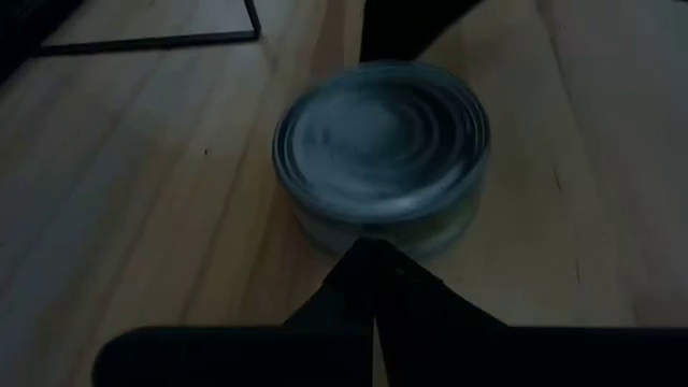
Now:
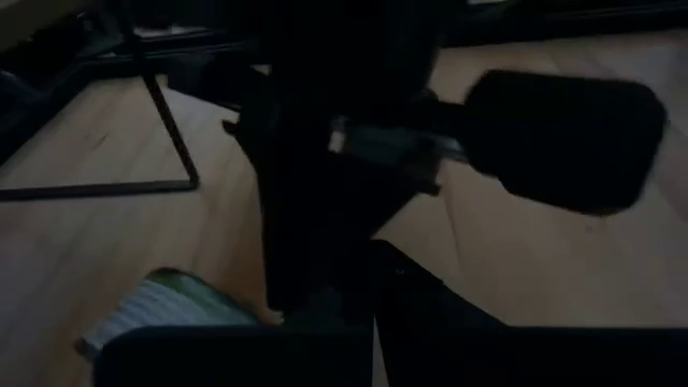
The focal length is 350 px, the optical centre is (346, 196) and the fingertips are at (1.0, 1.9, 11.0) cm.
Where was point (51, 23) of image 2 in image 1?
out of view
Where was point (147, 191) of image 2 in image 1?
[208, 42]
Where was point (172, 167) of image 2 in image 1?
[235, 17]
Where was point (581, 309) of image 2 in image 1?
out of view
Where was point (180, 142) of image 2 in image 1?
out of view
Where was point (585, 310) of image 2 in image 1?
out of view
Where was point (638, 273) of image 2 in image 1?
out of view
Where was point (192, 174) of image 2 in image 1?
[255, 24]
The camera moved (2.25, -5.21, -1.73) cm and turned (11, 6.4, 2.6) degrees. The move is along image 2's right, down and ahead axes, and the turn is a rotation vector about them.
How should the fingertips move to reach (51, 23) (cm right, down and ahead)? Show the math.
Match in image 1: out of view, so can't triangulate
Depth by eye ≈ 15.1 cm
Right of the camera ≈ -12.9 cm
Down from the camera ≈ -7.6 cm
Offset = (right, down, depth) − fingertips = (-12.9, -7.6, 15.1) − (1.0, 1.9, 11.0) = (-13.9, -9.5, 4.1) cm
Is that point where the fingertips would close? no
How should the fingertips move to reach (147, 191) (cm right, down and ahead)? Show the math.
Match in image 1: (208, 42)
Lens distortion: small
With the camera's turn undone = (208, 42) rotated by (-11, -6.4, -2.6) degrees = (165, 118)
Parallax in y = 118 − 191 = -73 px
Pixels from centre = 118 − 196 = -78 px
Depth = (focal length × move down − pixels from centre × move ahead) ÷ parallax = (350 × (-5.21) − (-78) × (-1.73)) ÷ (-73) = (-1823.5 − 134.94) ÷ (-73) = -1958.44 ÷ (-73) = 26.8 cm
Right of the camera ≈ -15.4 cm
Down from the camera ≈ -0.4 cm
Offset = (right, down, depth) − fingertips = (-15.4, -0.4, 26.8) − (1.0, 1.9, 11.0) = (-16.4, -2.3, 15.8) cm
Is that point where the fingertips would close? no
